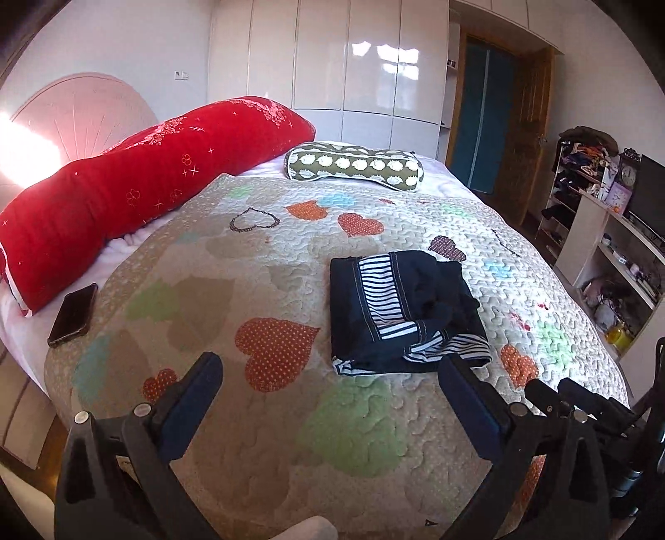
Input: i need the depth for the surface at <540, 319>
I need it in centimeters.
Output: I'd say 28.8 centimeters.
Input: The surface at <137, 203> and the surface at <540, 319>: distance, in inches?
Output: About 30.2 inches apart.
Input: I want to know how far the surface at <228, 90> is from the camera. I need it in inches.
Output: Somewhere near 66.9 inches.
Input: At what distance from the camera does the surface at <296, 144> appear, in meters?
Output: I'd say 1.096 meters.
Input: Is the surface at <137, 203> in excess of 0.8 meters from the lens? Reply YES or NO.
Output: NO.
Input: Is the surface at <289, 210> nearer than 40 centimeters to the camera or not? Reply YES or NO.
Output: NO.
